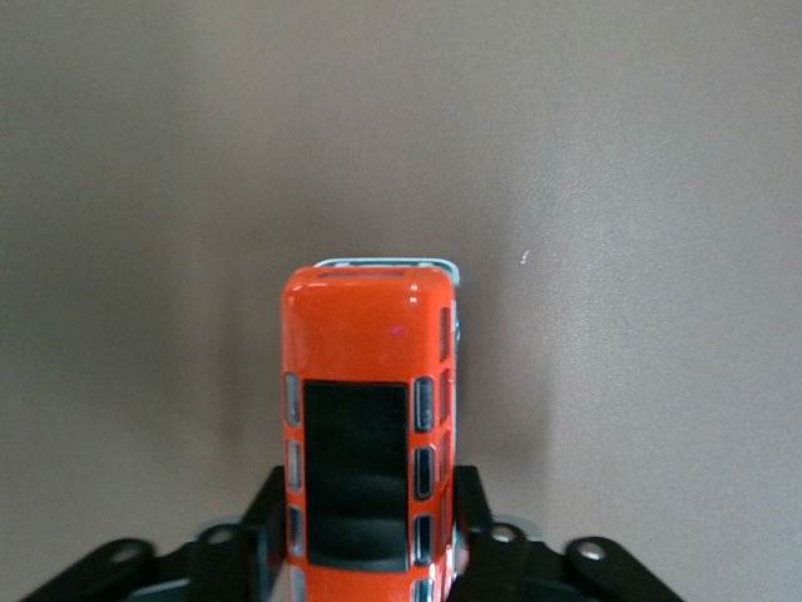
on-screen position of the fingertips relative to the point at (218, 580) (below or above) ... above
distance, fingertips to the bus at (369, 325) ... 3 inches
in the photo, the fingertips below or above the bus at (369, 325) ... below
